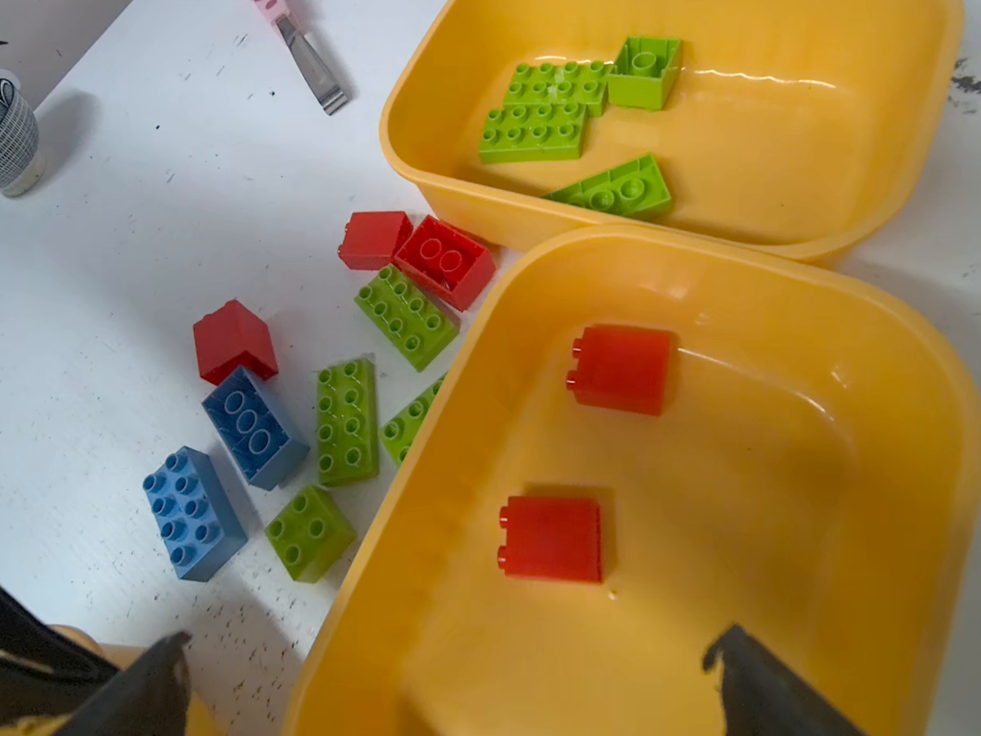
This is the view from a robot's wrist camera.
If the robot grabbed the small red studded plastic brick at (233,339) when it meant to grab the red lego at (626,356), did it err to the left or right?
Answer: left
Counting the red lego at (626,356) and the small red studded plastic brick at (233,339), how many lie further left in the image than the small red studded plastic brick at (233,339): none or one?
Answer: none
